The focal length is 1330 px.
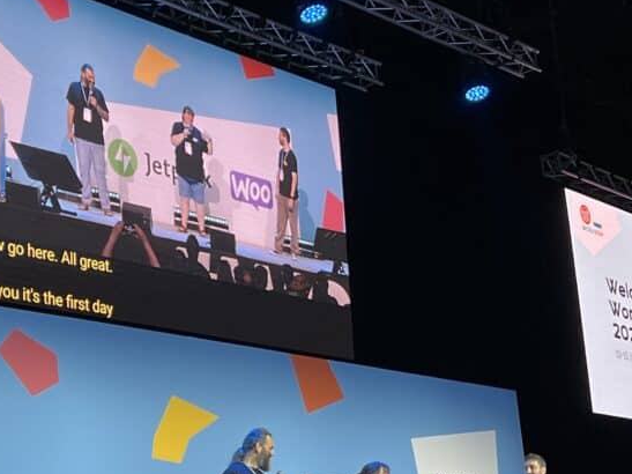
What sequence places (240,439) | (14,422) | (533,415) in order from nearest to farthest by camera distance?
(14,422)
(240,439)
(533,415)

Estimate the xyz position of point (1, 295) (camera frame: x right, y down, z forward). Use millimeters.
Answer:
(-1688, 313, 7075)

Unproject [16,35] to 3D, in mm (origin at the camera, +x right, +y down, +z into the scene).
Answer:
(-1707, -1152, 7529)

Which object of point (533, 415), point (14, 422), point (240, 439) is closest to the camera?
point (14, 422)

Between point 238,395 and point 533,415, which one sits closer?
point 238,395

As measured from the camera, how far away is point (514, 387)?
434 inches

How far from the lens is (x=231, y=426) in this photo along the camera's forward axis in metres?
8.22

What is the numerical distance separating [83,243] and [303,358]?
6.28 feet

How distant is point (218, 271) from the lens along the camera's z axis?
8273mm

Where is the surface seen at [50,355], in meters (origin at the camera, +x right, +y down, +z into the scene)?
(-1.47, 0.65, 7.28)

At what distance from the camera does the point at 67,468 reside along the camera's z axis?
7184 millimetres

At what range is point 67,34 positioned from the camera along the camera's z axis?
7854 millimetres

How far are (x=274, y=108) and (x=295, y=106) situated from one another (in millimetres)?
230

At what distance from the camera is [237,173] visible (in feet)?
28.2

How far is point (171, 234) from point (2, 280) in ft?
4.22

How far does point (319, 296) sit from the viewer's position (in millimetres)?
8933

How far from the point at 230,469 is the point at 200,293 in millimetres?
1730

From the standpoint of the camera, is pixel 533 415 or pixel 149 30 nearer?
pixel 149 30

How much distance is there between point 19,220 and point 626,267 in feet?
20.6

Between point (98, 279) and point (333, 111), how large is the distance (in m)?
2.71

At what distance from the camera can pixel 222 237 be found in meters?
8.35

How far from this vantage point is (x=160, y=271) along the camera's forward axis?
26.0 feet
